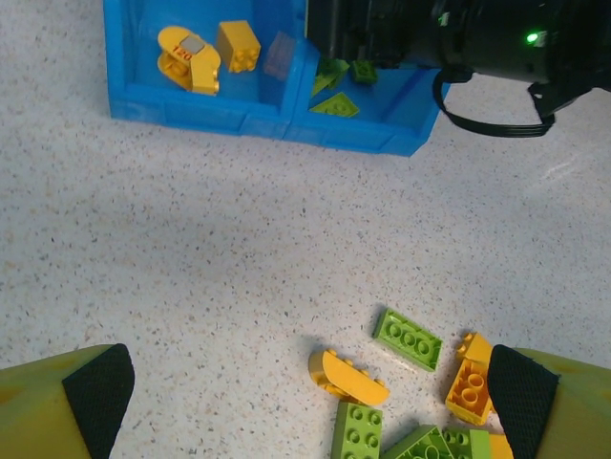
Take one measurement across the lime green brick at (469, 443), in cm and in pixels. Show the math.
Physical size: about 3.3 cm
Edges: (448, 443), (489, 443)
Apparent size = 489 - 448 = 41 px
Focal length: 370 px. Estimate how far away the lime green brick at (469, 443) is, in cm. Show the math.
Depth = focal length * physical size / apparent size = 370 * 3.3 / 41 = 29.8 cm
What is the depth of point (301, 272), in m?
0.34
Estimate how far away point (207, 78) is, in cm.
33.3
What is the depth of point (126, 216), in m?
0.31
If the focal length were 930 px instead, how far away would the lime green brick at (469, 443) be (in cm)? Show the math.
Depth = focal length * physical size / apparent size = 930 * 3.3 / 41 = 74.9 cm
